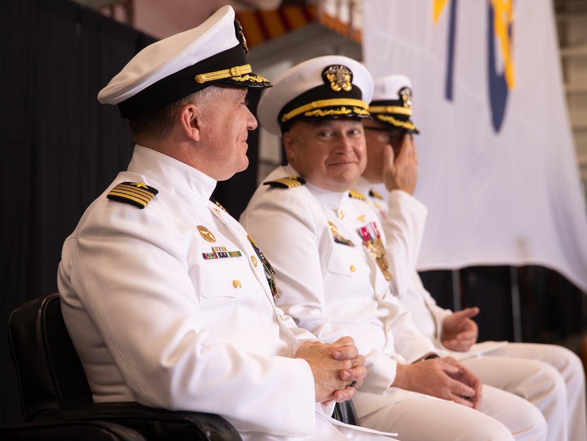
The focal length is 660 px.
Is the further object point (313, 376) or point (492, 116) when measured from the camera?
point (492, 116)

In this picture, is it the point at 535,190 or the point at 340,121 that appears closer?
the point at 340,121

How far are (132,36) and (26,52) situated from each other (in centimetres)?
49

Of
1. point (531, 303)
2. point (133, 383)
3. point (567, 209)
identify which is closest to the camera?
point (133, 383)

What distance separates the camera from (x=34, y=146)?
214 centimetres

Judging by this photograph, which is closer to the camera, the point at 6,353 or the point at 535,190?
the point at 6,353

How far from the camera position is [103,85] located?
2351 mm

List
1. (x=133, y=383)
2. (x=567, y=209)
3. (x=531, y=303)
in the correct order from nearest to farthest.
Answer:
(x=133, y=383) < (x=567, y=209) < (x=531, y=303)

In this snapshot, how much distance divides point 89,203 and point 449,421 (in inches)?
56.4

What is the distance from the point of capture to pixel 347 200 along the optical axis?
2.12m

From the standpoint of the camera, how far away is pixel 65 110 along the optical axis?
225 centimetres

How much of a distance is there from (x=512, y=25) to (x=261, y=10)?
6.83 ft

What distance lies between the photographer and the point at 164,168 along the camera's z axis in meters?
1.35

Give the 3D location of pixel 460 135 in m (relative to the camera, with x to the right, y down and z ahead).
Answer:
(0.85, -0.43, 3.38)

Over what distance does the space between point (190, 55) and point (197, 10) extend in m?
4.00

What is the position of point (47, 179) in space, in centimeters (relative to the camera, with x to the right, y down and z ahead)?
(-81, -14, 218)

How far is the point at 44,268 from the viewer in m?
2.18

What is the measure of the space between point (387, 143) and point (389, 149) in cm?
9

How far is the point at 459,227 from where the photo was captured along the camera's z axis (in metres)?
3.27

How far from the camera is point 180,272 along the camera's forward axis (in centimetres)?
119

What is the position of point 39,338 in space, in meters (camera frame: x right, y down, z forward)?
(-0.48, 0.22, 1.24)

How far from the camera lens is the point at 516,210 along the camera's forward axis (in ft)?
13.2

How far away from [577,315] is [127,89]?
26.0ft
